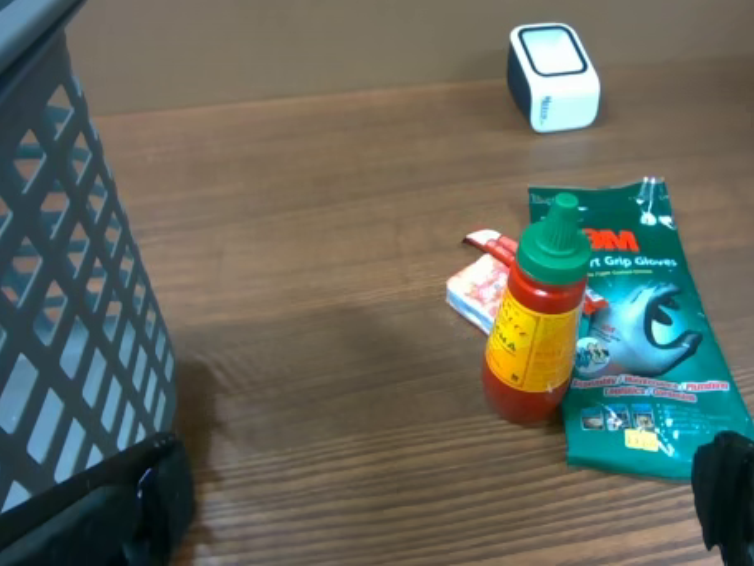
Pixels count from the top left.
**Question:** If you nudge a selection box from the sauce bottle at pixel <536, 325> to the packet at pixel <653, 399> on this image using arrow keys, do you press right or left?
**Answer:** right

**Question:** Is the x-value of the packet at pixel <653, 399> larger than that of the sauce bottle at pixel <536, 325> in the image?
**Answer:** yes

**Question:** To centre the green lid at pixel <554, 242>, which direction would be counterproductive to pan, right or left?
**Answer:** left

